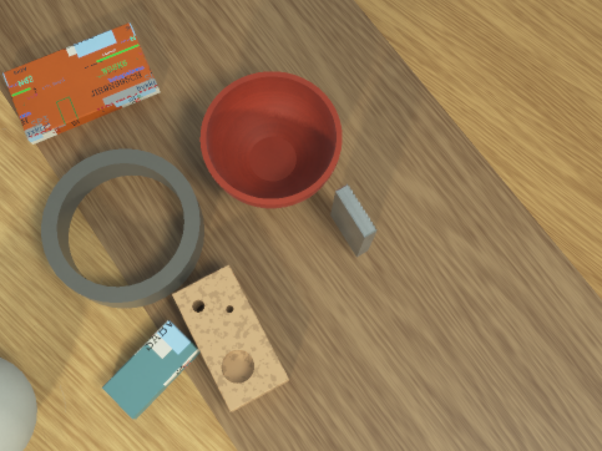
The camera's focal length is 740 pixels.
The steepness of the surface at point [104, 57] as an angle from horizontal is 0°.
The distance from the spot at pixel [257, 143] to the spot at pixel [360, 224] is 0.10 m.
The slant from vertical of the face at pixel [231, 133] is 40°.
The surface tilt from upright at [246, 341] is 90°.
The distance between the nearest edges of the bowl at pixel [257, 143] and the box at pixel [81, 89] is 0.05 m.
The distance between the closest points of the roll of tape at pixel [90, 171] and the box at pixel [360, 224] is 0.08 m.
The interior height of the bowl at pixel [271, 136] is 0.04 m.
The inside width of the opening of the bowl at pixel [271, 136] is 0.08 m.
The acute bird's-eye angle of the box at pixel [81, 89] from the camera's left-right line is 24°.
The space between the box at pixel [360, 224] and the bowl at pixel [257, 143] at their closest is 0.01 m.
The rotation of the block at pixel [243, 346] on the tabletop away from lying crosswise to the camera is 62°.
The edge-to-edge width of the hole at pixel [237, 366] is 0.02 m.
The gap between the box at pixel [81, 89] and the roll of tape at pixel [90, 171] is 0.03 m.
